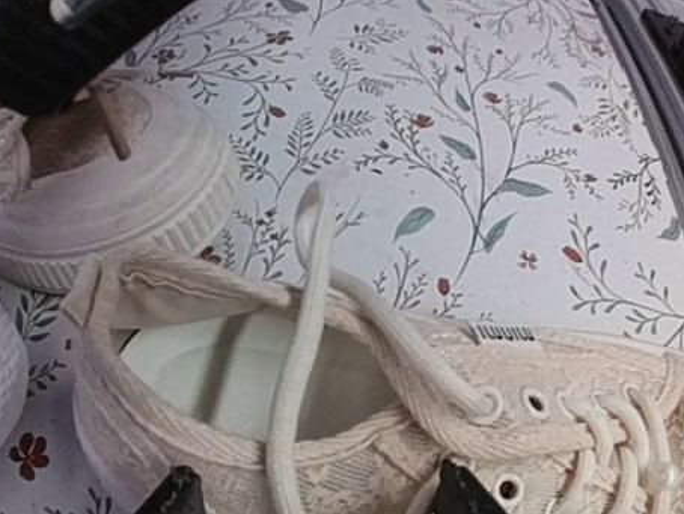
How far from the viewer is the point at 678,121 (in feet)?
1.062

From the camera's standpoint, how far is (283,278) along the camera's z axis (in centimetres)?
20.7

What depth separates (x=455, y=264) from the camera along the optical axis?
21.9 centimetres

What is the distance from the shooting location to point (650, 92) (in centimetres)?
35.9

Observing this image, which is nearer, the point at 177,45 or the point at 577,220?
the point at 577,220

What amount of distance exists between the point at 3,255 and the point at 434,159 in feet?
0.674

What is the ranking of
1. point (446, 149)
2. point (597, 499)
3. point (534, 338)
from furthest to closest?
point (446, 149) > point (534, 338) > point (597, 499)

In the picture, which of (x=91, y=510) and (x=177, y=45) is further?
(x=177, y=45)

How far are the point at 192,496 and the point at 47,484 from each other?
4.26 inches

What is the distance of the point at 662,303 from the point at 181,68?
0.295 m

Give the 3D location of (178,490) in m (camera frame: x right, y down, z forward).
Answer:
(-0.028, 0.040, 0.079)

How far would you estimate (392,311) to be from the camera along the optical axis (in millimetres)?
108

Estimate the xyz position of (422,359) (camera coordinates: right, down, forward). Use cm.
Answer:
(1.7, 2.1, 10.4)

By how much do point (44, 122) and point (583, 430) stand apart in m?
0.222

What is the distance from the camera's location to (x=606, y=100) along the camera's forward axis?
0.312 m

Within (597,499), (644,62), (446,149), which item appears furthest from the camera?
(644,62)

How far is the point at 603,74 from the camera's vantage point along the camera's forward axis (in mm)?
332

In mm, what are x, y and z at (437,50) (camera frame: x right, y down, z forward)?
(65, -137, 321)

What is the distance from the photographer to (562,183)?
0.256 meters

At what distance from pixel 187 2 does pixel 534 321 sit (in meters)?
0.182

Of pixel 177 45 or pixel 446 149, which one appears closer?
pixel 446 149

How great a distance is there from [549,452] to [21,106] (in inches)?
4.96

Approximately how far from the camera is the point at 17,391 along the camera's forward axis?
140 mm
